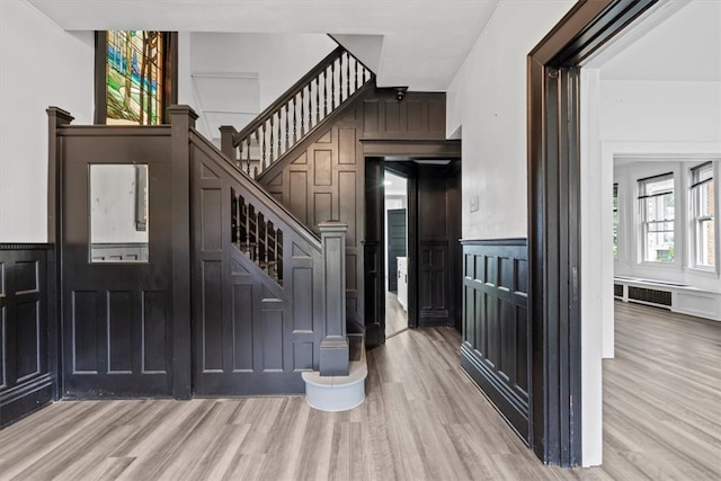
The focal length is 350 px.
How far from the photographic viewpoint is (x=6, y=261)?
2.42 m

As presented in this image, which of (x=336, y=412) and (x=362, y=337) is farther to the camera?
(x=362, y=337)

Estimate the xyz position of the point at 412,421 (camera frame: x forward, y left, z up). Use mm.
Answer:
(2424, -358, -1239)

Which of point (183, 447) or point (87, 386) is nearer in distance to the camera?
point (183, 447)

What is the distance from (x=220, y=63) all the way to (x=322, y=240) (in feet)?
14.7

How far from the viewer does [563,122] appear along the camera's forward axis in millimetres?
1904

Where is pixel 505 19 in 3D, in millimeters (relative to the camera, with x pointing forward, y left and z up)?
(2410, -984, 1500)

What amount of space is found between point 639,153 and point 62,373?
540 cm

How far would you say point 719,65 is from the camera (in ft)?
9.64

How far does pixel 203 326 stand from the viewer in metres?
2.85

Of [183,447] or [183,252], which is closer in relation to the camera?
[183,447]

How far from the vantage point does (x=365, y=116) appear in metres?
4.00

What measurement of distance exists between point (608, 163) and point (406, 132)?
214 centimetres

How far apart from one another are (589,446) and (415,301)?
3416 millimetres

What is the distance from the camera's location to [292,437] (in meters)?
2.23

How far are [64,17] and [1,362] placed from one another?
99.8 inches

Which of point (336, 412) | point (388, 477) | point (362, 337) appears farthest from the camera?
point (362, 337)

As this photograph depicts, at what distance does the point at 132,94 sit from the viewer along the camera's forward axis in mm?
3951

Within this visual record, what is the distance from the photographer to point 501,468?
1.91 m

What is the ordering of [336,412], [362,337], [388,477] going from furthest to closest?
[362,337] → [336,412] → [388,477]

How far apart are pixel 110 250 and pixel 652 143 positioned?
4.91 meters

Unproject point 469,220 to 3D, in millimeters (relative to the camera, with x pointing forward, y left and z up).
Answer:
(3312, -1015, 189)

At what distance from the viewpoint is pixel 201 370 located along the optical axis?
285cm
